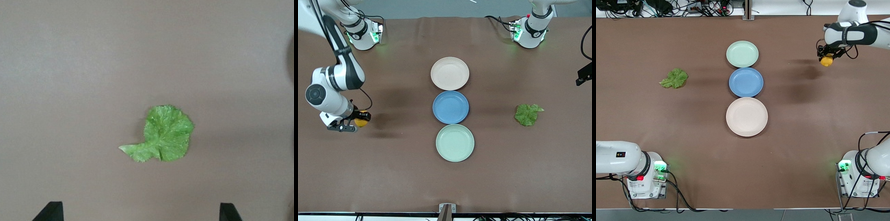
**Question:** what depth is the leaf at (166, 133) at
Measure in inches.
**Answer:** 23.4 inches, roughly.

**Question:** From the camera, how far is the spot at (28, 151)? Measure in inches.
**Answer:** Estimated at 24.0 inches.

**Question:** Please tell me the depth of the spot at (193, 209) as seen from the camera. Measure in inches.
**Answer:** 24.8 inches.

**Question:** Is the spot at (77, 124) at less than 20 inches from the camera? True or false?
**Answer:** false

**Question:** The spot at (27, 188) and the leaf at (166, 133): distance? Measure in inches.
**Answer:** I get 13.7 inches.

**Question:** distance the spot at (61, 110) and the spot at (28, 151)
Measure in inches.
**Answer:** About 4.8 inches.

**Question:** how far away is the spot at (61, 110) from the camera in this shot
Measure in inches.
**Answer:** Around 23.5 inches.

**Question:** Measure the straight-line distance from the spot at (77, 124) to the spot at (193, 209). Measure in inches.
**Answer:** About 13.4 inches apart.

